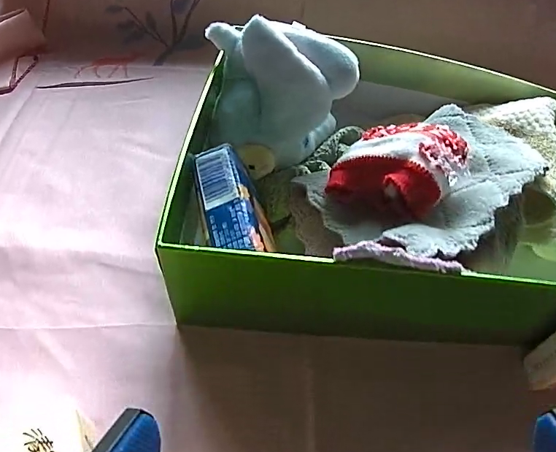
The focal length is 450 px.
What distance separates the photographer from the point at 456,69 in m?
0.309

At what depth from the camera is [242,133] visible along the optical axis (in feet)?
0.848

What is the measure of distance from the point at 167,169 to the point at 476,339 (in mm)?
230

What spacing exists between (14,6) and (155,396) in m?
0.419

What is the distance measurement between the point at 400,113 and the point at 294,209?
0.484 ft

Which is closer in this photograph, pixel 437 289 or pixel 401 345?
pixel 437 289

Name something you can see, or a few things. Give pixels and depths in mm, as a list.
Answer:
- blue carton (227,196): 220 mm
- grey cloth (446,225): 209 mm
- green box (351,305): 208 mm
- pale blue plush toy (285,93): 244 mm

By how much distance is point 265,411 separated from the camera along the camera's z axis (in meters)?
0.208

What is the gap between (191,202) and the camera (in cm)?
23.2

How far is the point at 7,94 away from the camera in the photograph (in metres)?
0.348

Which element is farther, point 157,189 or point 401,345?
point 157,189

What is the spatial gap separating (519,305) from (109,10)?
1.523ft

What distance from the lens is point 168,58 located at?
0.403 m

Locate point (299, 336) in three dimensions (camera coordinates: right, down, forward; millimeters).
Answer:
(11, 59, 235)

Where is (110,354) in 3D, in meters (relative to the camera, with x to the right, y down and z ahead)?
(-0.091, 0.065, 0.220)

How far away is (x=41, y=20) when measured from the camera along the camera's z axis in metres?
0.401

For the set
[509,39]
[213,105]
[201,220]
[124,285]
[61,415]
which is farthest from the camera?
[509,39]

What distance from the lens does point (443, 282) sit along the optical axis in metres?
0.188
